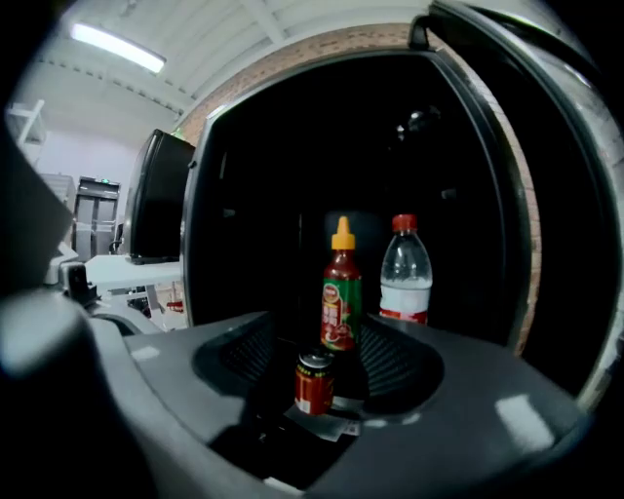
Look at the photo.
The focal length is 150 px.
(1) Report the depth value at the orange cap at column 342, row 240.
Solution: 18.7 centimeters
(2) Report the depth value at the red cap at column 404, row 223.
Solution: 16.0 centimeters
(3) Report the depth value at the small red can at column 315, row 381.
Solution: 16.1 centimeters
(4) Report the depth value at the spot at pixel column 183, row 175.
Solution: 44.0 centimeters
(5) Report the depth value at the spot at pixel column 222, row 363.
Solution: 4.6 centimeters
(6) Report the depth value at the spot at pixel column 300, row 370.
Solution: 17.2 centimeters
